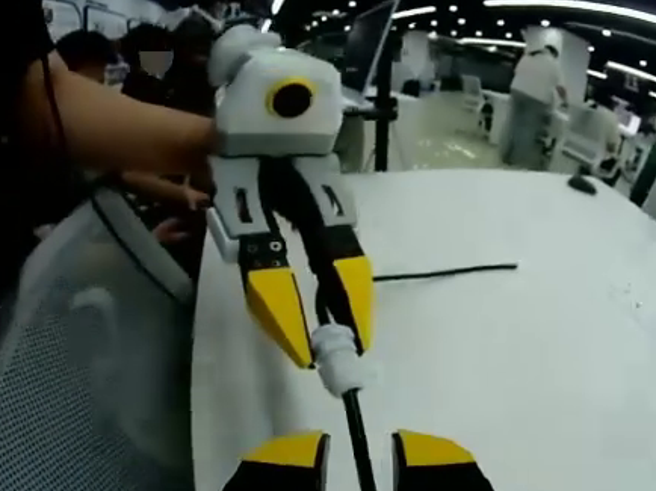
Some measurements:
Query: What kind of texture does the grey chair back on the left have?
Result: A fine mesh
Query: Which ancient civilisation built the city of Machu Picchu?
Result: The Inca
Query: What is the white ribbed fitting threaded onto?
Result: A black cable
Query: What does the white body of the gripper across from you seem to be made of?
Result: Hard plastic
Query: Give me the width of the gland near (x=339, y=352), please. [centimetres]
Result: 2.0
